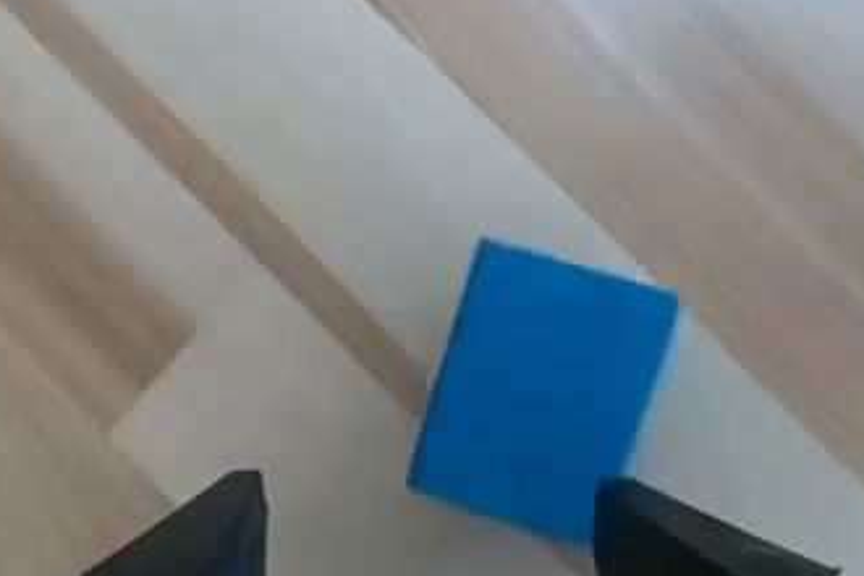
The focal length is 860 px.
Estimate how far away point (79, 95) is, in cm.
15.0
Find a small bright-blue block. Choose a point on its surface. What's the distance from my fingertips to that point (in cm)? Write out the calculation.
Where the fingertips would meet: pixel (436, 508), depth ≈ 10.9 cm
Small bright-blue block: pixel (561, 328), depth ≈ 12.2 cm
Forward = object depth - fingertip depth = 12.2 - 10.9 = 1.3 cm
Right of the fingertips ≈ 1.9 cm
Down from the fingertips ≈ -2.4 cm
Straight-line distance = √(forward² + right² + down²) = √(1.3² + 1.9² + (-2.4)²) = 3.3 cm
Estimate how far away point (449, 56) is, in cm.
13.8
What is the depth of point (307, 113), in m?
0.14
